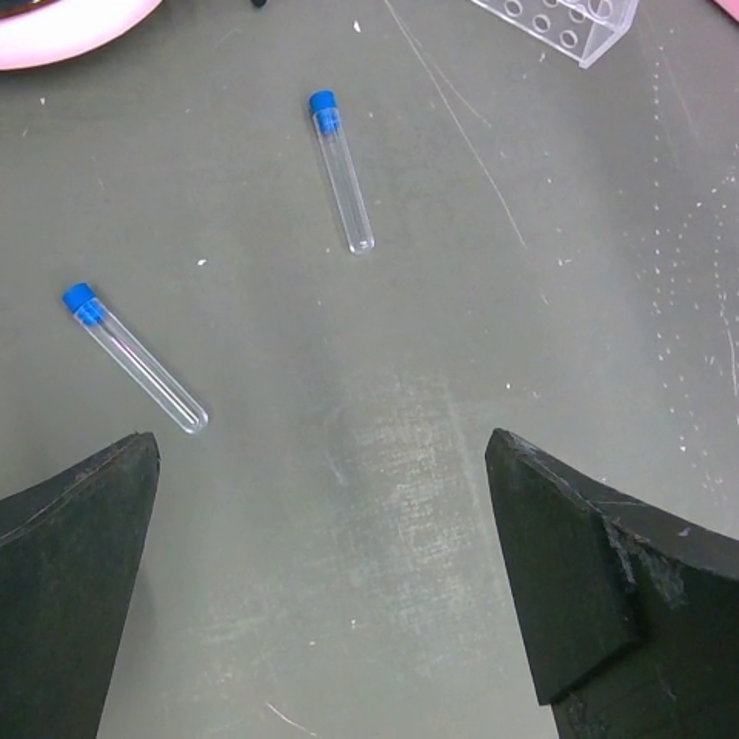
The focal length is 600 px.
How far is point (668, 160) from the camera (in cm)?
35.9
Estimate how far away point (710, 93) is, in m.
0.374
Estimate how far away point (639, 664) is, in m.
0.077
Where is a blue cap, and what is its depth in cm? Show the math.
Location: (324, 103)
Edge pixels: (319, 90), (331, 133)
Span in the image = sqrt((331 - 319)^2 + (133 - 90)^2) = 45 px
True span: about 2.2 cm
Depth = focal length * true span / span in the image = 600 * 2.2 / 45 = 29.3 cm
